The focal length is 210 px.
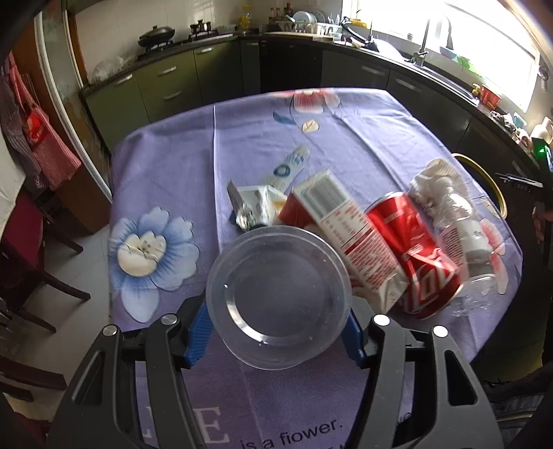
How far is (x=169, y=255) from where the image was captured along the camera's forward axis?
8.06 inches

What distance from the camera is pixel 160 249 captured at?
0.209m

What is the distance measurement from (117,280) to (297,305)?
0.211 m

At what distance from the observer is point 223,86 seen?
4.868 feet

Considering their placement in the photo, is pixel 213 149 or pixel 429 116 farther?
pixel 429 116

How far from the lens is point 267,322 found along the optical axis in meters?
0.079

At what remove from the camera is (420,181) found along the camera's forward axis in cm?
24.3

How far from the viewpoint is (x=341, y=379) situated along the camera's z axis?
138 millimetres

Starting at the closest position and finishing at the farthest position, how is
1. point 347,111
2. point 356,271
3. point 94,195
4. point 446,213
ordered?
point 356,271 → point 446,213 → point 347,111 → point 94,195

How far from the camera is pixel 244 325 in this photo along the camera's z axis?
3.11 inches

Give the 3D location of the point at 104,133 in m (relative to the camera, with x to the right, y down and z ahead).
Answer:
(-1.281, -0.702, 1.101)

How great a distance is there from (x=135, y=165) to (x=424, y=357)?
1.292 ft

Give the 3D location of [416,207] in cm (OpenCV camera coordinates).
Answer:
(19.0, -2.6, 23.9)

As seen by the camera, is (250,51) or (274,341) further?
(250,51)

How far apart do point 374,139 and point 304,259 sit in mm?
339

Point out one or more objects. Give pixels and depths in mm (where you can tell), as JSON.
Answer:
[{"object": "clear plastic bottle", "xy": [463, 235]}, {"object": "purple tablecloth", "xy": [172, 162], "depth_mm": 291}, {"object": "tube", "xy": [287, 165], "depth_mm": 238}, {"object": "crushed red cola can", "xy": [414, 256], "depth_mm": 137}, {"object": "white tissue", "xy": [433, 177], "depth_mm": 230}, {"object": "red-and-white carton", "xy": [349, 235], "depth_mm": 139}]

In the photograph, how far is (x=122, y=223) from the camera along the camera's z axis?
0.227 metres

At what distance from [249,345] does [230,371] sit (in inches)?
3.99
